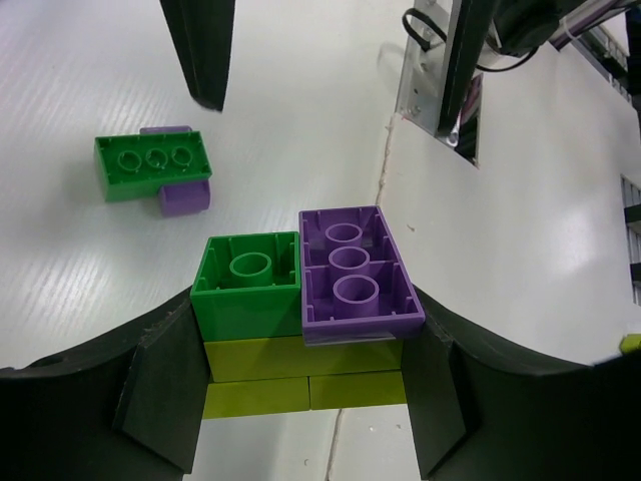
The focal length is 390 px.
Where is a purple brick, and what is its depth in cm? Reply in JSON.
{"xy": [359, 296], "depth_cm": 12.1}
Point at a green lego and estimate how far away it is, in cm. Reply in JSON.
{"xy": [136, 164], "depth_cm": 24.0}
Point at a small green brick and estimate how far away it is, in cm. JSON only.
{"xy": [362, 390], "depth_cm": 13.8}
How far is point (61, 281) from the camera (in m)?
0.229
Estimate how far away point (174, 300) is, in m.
0.124
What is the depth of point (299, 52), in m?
0.370
